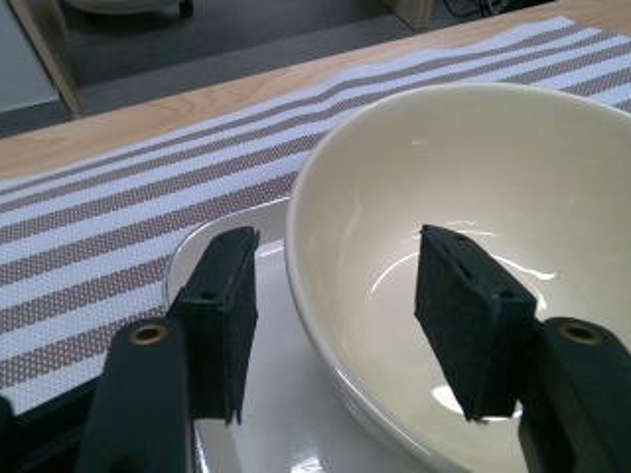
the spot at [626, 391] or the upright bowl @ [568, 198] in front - the spot at [626, 391]
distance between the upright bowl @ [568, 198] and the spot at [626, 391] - 4.2 inches
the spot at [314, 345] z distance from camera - 3.5 inches
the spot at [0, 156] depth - 9.7 inches
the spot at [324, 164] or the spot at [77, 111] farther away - the spot at [77, 111]
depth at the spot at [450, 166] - 5.9 inches
